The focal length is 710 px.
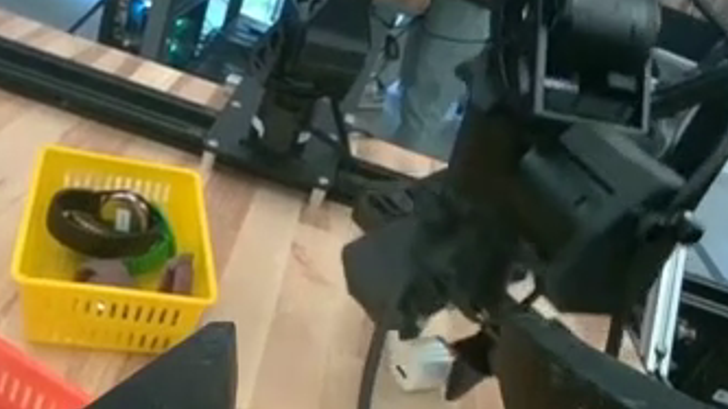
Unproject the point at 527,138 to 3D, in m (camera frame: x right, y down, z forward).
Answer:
(0.081, -0.032, 0.360)

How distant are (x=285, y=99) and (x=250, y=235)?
137 millimetres

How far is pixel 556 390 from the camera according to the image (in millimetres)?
88

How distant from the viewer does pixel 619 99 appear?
35.8cm

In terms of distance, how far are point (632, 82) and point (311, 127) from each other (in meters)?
0.371

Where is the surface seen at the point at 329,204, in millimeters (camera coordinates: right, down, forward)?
(-35, 0, 676)

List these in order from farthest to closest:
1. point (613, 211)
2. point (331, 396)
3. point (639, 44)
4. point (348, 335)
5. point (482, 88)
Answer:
point (348, 335), point (331, 396), point (482, 88), point (639, 44), point (613, 211)

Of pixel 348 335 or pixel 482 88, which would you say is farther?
pixel 348 335

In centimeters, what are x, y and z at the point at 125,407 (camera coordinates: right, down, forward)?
(-2.5, 2.1, 7.2)

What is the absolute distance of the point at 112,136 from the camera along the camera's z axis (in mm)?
643

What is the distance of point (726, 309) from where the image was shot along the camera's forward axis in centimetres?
73.1

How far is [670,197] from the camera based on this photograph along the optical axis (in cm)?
31.6

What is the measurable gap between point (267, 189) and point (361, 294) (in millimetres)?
291

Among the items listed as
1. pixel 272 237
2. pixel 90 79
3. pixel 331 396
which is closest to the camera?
pixel 331 396

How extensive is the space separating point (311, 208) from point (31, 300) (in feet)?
1.026

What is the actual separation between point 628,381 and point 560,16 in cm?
28.2

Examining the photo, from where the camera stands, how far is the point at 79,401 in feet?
1.019

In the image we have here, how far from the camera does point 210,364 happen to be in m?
0.085

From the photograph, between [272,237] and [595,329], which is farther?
[595,329]

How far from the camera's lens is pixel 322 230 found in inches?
24.67

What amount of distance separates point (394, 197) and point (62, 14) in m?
2.936

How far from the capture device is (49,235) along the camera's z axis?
1.527ft

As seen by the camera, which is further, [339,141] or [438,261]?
[339,141]
